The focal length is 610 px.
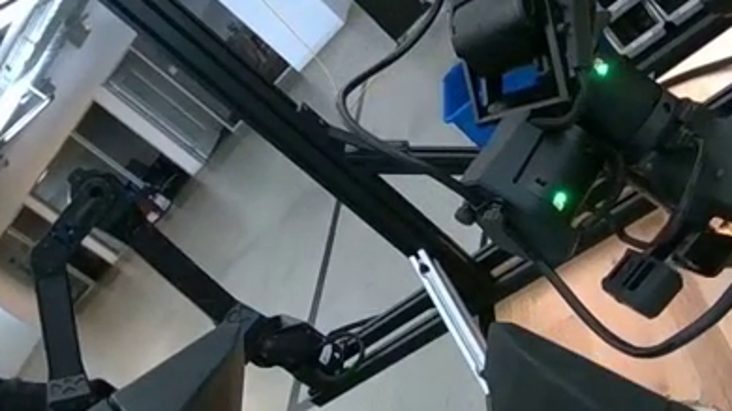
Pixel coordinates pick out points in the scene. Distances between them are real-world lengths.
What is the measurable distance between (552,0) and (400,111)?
3.523 m

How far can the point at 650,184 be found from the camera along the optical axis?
380 millimetres

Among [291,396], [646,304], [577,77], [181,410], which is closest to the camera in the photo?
[181,410]

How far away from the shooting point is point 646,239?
0.566 m

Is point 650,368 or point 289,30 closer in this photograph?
point 650,368

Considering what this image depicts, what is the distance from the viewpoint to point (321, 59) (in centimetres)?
511.6

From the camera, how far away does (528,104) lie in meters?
0.357

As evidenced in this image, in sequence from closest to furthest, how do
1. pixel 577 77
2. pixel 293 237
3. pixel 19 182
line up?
1. pixel 577 77
2. pixel 293 237
3. pixel 19 182

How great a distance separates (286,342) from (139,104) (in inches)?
186.23

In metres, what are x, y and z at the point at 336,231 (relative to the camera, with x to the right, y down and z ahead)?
(-0.173, 0.151, 3.439)

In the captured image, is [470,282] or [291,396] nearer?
[470,282]

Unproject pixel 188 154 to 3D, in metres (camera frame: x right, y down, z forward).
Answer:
(-1.534, -0.436, 5.142)

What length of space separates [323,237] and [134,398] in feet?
11.380

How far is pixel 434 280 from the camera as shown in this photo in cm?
61.4

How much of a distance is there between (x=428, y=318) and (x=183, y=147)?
4.763 meters

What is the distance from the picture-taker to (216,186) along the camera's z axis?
17.563 ft

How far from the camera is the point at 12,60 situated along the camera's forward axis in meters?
4.570

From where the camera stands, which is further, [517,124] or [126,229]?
[126,229]

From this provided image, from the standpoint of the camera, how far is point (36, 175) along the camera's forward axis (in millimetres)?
4787

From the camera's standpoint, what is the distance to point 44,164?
4795 mm

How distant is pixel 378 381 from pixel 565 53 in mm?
1994

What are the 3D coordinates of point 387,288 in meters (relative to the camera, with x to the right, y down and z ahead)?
(0.084, 0.351, 2.579)

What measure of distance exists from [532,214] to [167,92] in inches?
200.41
